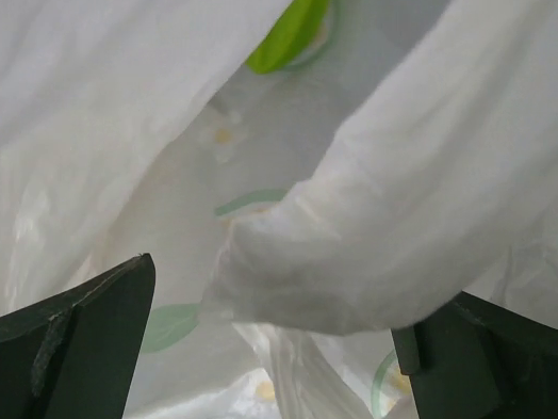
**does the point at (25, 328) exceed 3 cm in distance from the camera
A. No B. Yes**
B

